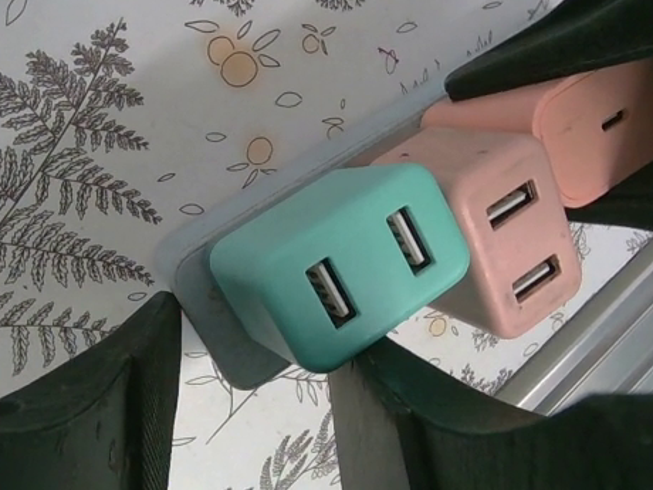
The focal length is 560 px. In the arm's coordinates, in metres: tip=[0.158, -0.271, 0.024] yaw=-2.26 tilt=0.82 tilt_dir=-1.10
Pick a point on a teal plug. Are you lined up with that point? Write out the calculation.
Teal plug: pixel (344, 263)
Spot straight below the gripper: (223, 285)
Error right in the picture ≈ -0.003 m
Error up in the picture ≈ 0.019 m
Picture right, in the arm's axes = (cos(yaw), sin(yaw)) = (cos(-2.26), sin(-2.26)) = (-0.636, -0.772)
Picture up, in the arm's axes = (-sin(yaw), cos(yaw)) = (0.772, -0.636)
Move = error right × picture right + error up × picture up = -0.003 × (-0.636, -0.772) + 0.019 × (0.772, -0.636) = (0.017, -0.010) m
Target = tip + move = (0.158, -0.271) + (0.017, -0.010) = (0.175, -0.281) m
Length of the move = √(0.017² + (-0.010)²) = 0.01972 m
Lined up (within 0.02 m)? 0.01972 < 0.02, so yes
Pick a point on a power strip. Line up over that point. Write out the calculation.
Power strip: pixel (195, 296)
Spot straight below the gripper: (223, 285)
Error right in the picture ≈ -0.017 m
Error up in the picture ≈ 0.004 m
Picture right, in the arm's axes = (cos(yaw), sin(yaw)) = (cos(-2.26), sin(-2.26)) = (-0.636, -0.772)
Picture up, in the arm's axes = (-sin(yaw), cos(yaw)) = (0.772, -0.636)
Move = error right × picture right + error up × picture up = -0.017 × (-0.636, -0.772) + 0.004 × (0.772, -0.636) = (0.014, 0.011) m
Target = tip + move = (0.158, -0.271) + (0.014, 0.011) = (0.172, -0.260) m
Length of the move = √(0.014² + 0.011²) = 0.018 m
Lined up already (within 0.02 m)? 0.018 < 0.02, so yes
